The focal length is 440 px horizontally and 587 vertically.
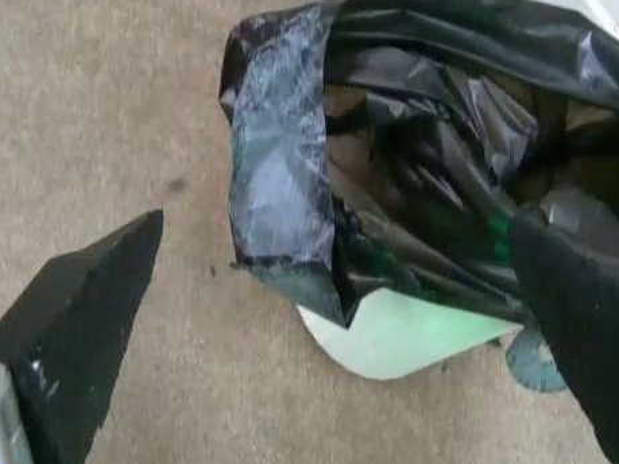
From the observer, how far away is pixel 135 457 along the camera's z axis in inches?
13.08

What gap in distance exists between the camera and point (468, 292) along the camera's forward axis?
26.7 cm

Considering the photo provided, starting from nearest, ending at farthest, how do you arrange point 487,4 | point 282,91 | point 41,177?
point 282,91
point 487,4
point 41,177

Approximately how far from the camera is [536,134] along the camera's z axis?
27.0 centimetres

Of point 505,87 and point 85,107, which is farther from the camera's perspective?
point 85,107

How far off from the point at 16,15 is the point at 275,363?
0.389 m

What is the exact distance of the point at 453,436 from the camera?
1.535ft

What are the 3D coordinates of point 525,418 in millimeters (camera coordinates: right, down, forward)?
(254, 165, 518)

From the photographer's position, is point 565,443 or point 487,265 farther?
point 565,443

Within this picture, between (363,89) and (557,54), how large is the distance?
0.376 feet

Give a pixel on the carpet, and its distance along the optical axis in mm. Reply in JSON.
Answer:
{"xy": [33, 103], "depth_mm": 420}

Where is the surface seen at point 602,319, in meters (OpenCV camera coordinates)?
(0.061, 0.013, 0.091)

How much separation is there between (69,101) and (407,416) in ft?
1.392

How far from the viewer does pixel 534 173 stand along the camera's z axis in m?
0.283

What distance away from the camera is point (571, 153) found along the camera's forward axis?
0.289 meters

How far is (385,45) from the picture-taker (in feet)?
0.798

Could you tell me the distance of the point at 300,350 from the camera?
42.4 centimetres

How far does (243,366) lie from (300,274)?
8.04 inches
